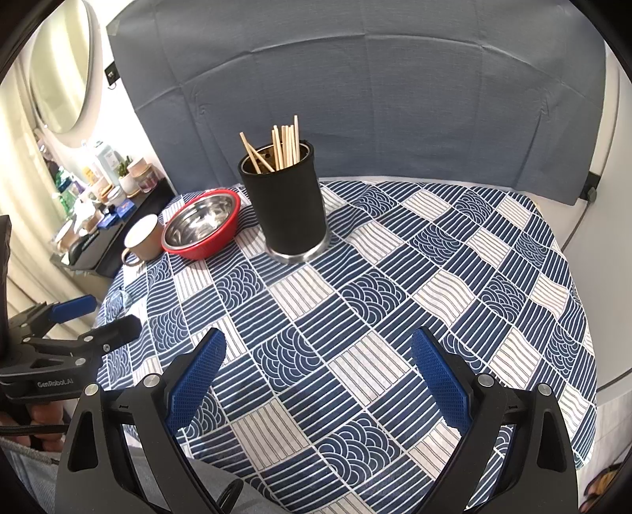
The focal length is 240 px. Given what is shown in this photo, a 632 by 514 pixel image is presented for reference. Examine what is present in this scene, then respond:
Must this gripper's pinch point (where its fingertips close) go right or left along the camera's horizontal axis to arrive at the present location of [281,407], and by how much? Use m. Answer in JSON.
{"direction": "left", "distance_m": 0.041}

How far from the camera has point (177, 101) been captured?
406mm

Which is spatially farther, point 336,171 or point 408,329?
point 336,171

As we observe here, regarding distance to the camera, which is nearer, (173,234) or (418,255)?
(418,255)

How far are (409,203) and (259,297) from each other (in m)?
0.330

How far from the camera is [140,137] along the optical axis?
1.623ft

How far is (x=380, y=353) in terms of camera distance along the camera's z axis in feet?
0.921

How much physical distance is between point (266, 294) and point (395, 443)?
0.276 meters

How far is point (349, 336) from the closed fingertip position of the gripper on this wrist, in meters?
0.188

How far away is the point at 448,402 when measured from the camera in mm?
71

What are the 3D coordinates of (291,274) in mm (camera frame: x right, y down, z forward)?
(-38, 18, 384)

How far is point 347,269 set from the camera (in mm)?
368

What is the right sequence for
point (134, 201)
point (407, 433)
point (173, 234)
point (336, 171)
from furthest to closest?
point (134, 201)
point (336, 171)
point (173, 234)
point (407, 433)

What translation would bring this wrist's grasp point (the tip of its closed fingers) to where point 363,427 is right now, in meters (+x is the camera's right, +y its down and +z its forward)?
(0.053, 0.148, 0.097)

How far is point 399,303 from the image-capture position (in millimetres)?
320

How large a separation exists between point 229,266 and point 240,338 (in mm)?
145

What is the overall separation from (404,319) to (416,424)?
140mm

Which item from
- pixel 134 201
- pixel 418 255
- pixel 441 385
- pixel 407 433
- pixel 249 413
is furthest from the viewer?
pixel 134 201

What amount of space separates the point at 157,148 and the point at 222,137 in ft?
0.774

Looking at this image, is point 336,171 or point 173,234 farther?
point 336,171

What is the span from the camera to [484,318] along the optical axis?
27.6 cm

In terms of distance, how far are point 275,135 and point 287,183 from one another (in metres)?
0.102

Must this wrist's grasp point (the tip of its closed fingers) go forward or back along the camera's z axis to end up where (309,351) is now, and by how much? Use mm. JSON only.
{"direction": "forward", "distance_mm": 170}

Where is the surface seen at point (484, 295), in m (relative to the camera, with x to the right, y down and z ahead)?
(0.253, 0.048, 0.297)

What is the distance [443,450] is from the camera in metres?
0.185

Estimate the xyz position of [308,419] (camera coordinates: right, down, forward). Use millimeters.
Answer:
(-8, 182, 242)

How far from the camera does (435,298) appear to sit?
313mm
